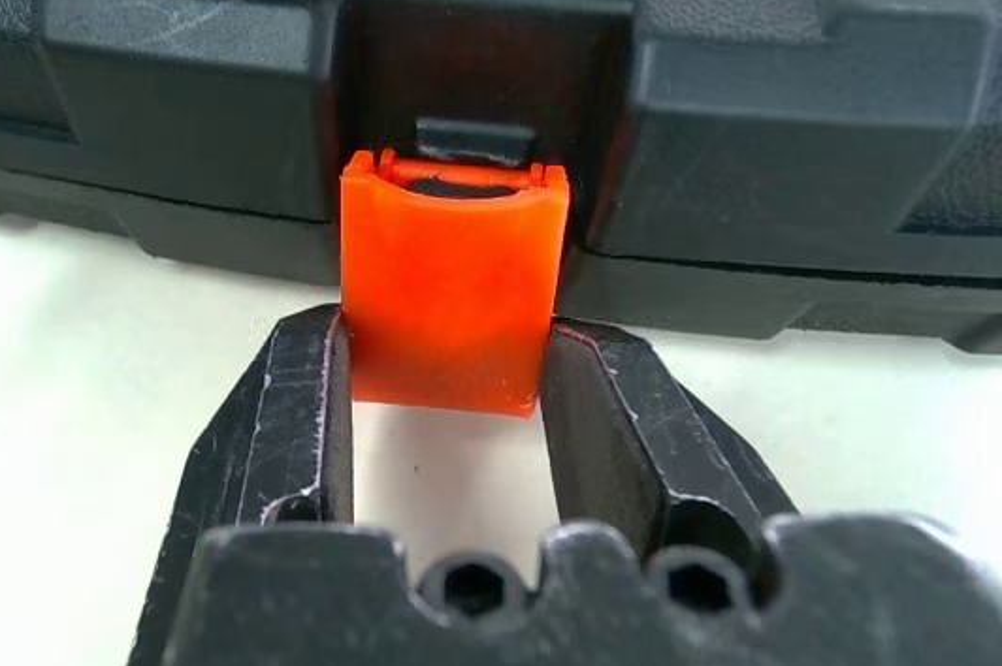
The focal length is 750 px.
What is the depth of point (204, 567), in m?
0.056
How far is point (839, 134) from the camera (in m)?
0.081
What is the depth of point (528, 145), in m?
0.097
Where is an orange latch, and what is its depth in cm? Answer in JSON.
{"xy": [451, 249], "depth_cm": 9.0}
